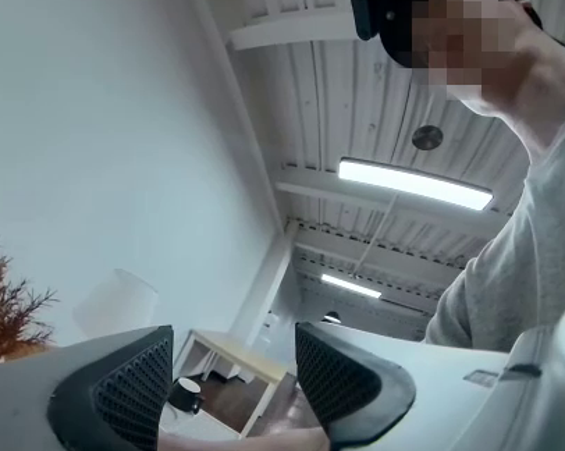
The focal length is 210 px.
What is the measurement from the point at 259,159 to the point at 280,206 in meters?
0.995

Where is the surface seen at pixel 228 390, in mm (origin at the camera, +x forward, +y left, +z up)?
(2060, 515, -1936)

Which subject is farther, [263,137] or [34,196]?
[263,137]

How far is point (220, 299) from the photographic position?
2.157m

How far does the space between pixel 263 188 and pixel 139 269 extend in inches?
68.30

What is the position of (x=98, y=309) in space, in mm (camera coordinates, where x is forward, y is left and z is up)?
(359, 423, -214)

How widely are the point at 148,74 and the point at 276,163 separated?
1661mm

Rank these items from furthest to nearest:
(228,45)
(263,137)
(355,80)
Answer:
(263,137) → (355,80) → (228,45)

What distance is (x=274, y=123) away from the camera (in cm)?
197.1

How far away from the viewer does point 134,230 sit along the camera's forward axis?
0.999 meters

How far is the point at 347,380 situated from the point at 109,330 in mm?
534

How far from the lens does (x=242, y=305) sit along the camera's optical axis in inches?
109.74

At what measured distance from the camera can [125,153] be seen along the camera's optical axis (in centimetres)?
84.8

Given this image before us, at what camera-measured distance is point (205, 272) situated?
1.762 meters

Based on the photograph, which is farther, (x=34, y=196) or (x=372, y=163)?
(x=372, y=163)

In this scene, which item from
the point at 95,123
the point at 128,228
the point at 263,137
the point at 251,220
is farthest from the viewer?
the point at 251,220

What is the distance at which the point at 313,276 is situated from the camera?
4276 mm

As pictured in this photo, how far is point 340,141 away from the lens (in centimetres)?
193.5

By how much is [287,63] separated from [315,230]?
2582 mm

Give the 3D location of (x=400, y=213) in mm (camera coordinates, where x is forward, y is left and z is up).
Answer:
(2035, -1156, 104)

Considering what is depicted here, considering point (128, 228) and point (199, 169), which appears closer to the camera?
point (128, 228)

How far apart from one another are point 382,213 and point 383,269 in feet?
3.296

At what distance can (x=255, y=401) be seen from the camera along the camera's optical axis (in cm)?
209.5
